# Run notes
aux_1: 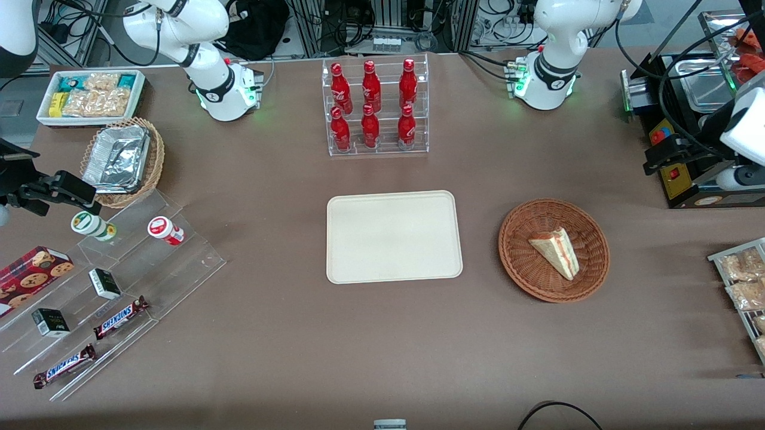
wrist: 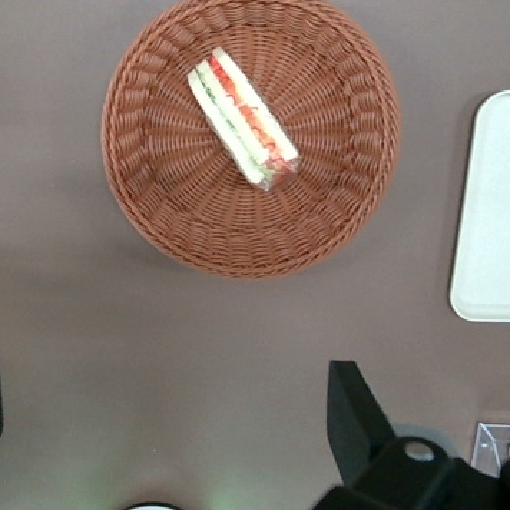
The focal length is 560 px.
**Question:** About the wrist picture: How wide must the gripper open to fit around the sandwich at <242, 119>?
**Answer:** Something like 5 cm.

